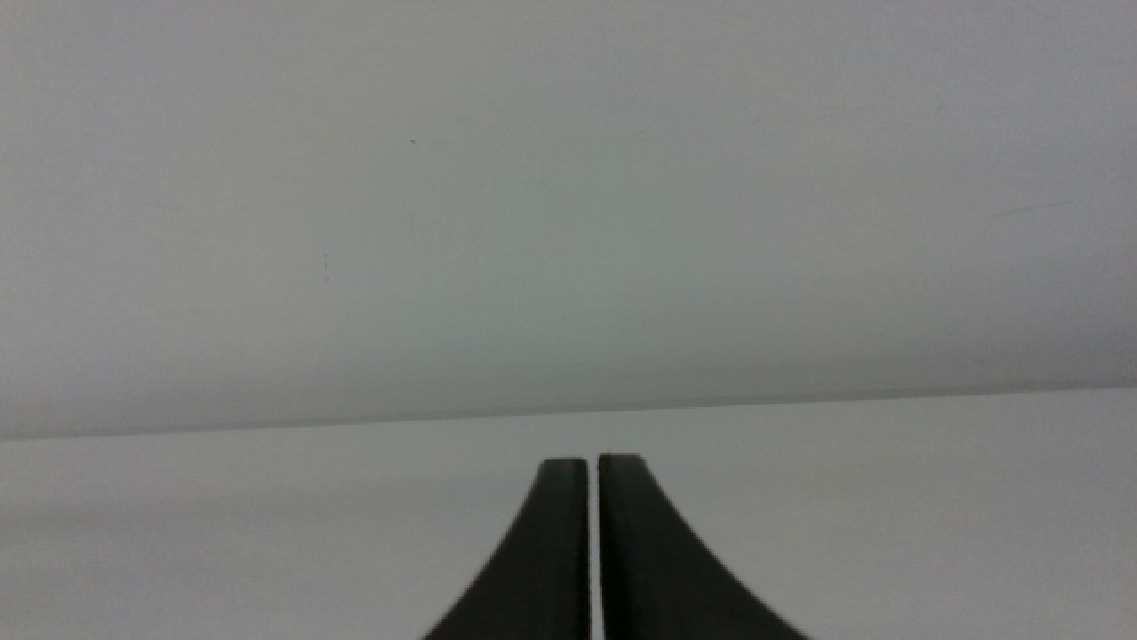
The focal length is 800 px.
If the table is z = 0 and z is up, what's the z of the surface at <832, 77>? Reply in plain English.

Measured up from the table, the surface at <832, 77> is at 22.2 centimeters.

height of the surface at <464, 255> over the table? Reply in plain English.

Measured up from the table, the surface at <464, 255> is at 10.5 centimeters.

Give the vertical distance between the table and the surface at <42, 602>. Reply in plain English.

Relative to the table, the height of the surface at <42, 602> is 0.0 centimeters.

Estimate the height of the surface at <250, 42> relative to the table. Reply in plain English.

Relative to the table, the height of the surface at <250, 42> is 26.9 centimeters.

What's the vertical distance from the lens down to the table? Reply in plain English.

The camera is 28.8 centimeters above the table.

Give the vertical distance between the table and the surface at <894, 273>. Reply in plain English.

Relative to the table, the height of the surface at <894, 273> is 7.2 centimeters.

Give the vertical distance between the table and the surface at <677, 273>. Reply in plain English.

Relative to the table, the height of the surface at <677, 273> is 8.1 centimeters.

